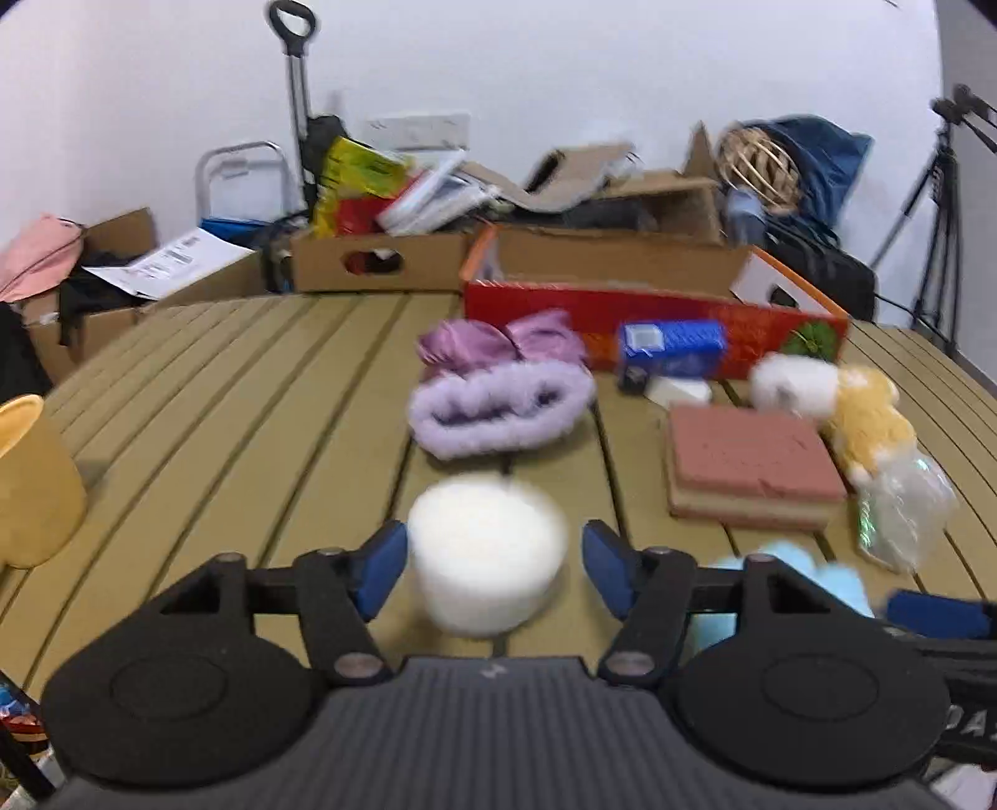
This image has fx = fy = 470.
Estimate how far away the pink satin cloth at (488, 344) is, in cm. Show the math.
Actual span: about 10.8 cm
Opposite edges: (417, 351), (578, 336)
Apparent span = sqrt((578 - 417)^2 + (351 - 336)^2) = 162 px
Depth = focal length * actual span / apparent span = 470 * 10.8 / 162 = 31.3 cm
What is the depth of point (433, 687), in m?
0.055
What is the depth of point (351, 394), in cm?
33.6
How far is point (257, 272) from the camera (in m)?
0.771
